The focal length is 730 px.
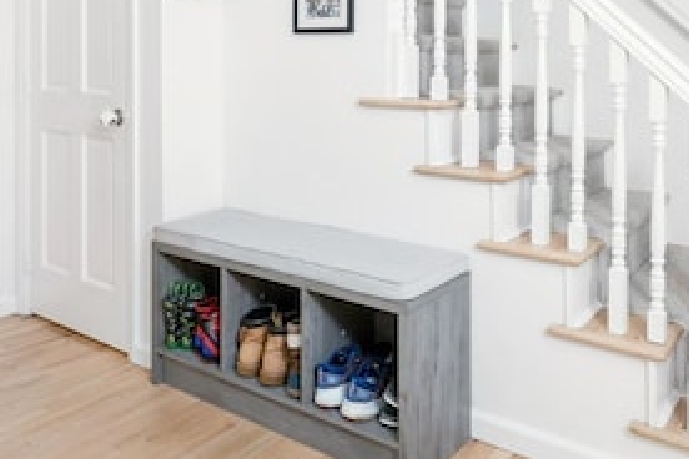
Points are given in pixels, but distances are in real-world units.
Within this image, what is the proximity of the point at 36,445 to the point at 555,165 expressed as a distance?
1.78 metres

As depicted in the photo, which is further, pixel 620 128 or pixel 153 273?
pixel 153 273

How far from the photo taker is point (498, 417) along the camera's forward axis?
87.3 inches

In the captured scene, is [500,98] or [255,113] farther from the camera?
[255,113]

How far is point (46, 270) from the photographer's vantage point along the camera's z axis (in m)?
3.33

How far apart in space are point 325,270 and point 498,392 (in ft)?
2.04

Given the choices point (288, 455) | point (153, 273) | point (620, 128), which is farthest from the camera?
point (153, 273)

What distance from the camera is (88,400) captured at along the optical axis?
2.63 m

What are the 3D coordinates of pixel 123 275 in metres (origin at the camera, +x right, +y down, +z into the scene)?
(-0.83, 0.15, 2.95)

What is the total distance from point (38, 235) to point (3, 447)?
1212mm

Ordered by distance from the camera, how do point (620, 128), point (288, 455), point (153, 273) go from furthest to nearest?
point (153, 273) → point (288, 455) → point (620, 128)

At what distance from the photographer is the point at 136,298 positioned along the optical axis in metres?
2.90

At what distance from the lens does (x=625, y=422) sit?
77.2 inches

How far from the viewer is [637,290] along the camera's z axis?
7.39ft

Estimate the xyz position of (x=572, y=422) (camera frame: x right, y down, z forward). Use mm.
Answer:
(637, 520, 2060)

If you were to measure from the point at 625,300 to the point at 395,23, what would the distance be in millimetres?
1131

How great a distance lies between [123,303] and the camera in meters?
2.97

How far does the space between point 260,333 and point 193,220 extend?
545mm

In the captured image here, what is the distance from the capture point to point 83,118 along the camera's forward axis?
3036 millimetres

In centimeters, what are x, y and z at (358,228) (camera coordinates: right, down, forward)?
(6, -2, 249)

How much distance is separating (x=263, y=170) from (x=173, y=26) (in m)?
0.63

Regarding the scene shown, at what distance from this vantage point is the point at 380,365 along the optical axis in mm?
2263

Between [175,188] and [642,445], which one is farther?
[175,188]
